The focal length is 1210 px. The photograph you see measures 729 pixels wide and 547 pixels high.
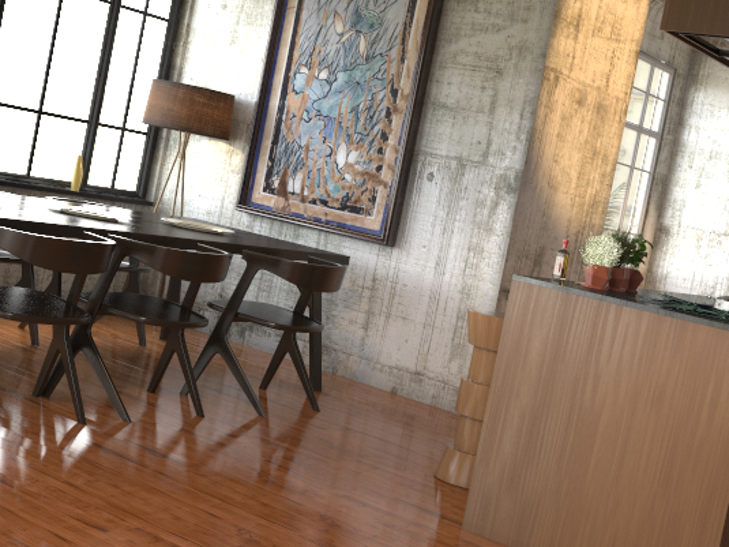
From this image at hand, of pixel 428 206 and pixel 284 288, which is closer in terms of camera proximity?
pixel 428 206

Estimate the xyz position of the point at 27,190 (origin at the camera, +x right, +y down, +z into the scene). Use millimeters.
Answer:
(-2750, -682, 9924)

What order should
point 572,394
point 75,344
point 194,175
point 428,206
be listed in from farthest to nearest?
1. point 194,175
2. point 428,206
3. point 75,344
4. point 572,394

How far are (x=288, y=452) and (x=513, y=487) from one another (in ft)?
4.98

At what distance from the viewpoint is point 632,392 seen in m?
5.42

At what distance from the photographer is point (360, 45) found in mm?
9686

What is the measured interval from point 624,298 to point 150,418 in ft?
9.35

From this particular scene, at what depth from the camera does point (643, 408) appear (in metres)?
5.39

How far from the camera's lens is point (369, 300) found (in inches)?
376

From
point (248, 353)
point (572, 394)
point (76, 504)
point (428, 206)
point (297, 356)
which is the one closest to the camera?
point (76, 504)

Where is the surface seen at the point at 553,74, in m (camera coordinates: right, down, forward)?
(1.40, -1.48, 8.88)

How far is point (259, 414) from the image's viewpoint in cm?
758

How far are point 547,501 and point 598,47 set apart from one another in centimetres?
476

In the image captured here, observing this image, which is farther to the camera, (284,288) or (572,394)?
(284,288)

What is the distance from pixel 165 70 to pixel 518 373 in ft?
20.3

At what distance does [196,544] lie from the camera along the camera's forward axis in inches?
193

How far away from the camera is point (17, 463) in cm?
555

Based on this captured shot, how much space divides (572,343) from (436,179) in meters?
3.81

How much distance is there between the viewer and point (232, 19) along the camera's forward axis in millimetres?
10626

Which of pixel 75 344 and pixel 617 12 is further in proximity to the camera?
pixel 617 12

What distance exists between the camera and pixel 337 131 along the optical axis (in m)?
9.77

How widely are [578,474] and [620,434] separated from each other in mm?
284

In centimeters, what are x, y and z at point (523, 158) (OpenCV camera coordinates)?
(117, -84, 881)
